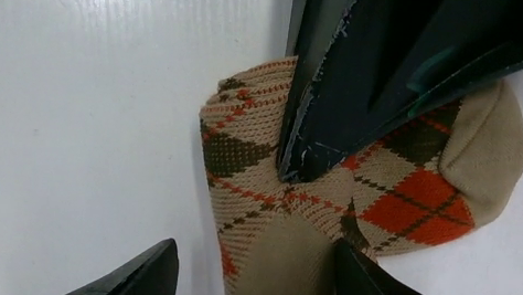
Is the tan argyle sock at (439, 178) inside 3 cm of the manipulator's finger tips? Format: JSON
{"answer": false}
